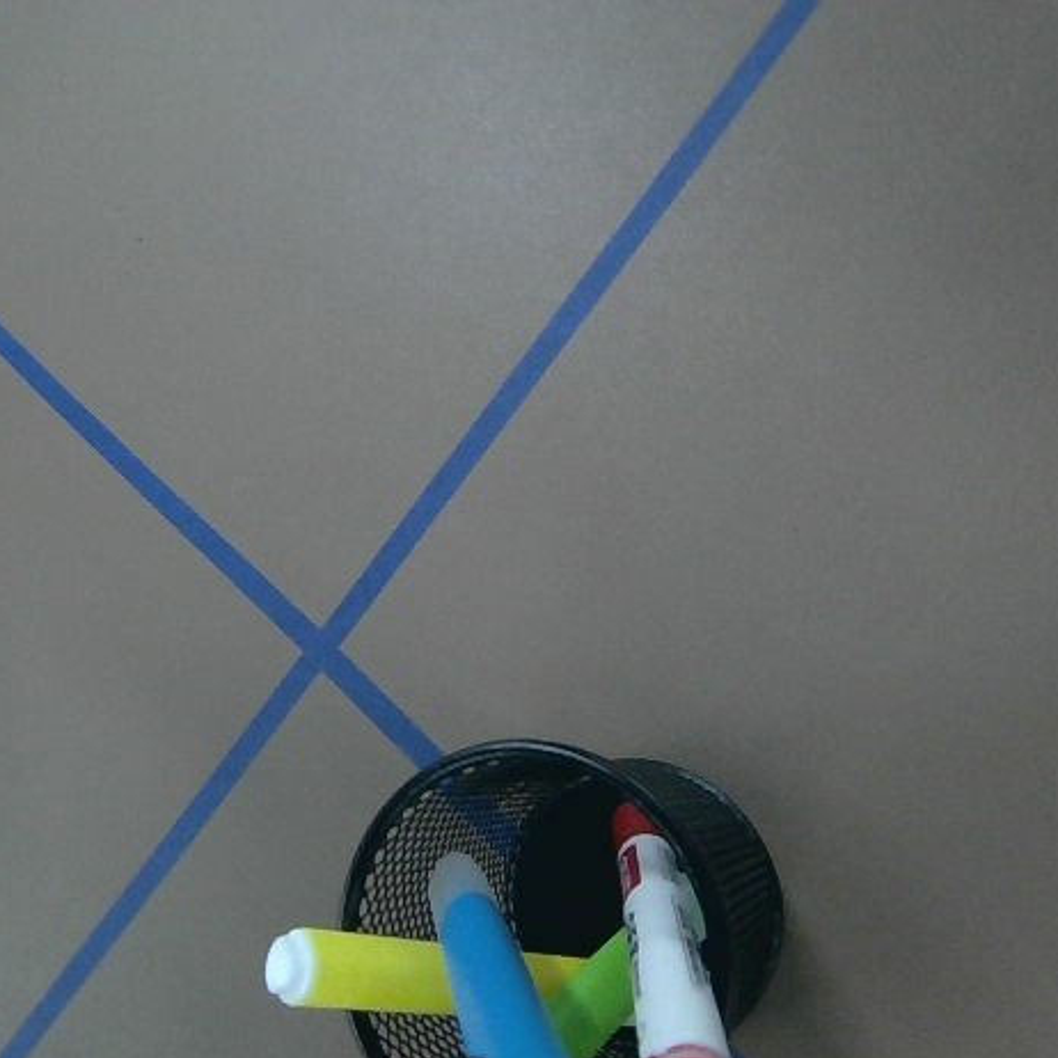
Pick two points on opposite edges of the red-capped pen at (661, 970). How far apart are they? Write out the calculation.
Actual size ≈ 1.3 cm
Endpoints: (633, 977), (702, 961)
Size in pixels = √((702 - 633)² + (977 - 961)²) = 71 px
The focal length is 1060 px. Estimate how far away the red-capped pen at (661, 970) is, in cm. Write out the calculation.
Distance = focal length · actual size / size in pixels = 1060 · 1.3 / 71 = 19.4 cm
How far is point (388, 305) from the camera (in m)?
0.386
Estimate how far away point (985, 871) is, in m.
0.274
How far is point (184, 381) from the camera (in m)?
0.420
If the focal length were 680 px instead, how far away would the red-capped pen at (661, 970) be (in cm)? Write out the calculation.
Distance = focal length · actual size / size in pixels = 680 · 1.3 / 71 = 12.5 cm
